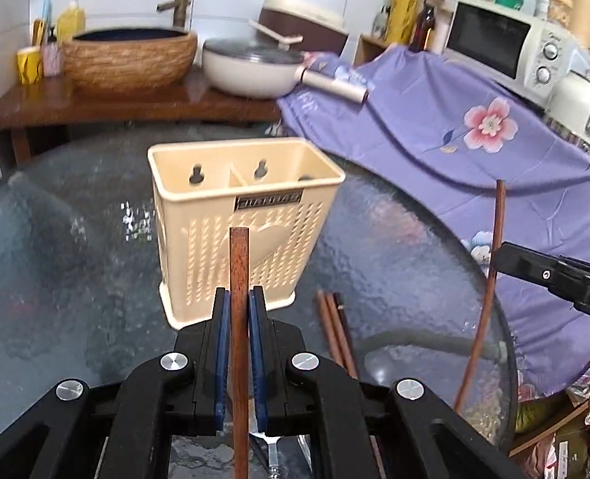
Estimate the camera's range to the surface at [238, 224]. 23.9 centimeters
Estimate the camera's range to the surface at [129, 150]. 51.9 centimeters
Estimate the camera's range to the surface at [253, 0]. 98.0 centimeters
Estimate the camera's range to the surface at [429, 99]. 91.3 centimeters
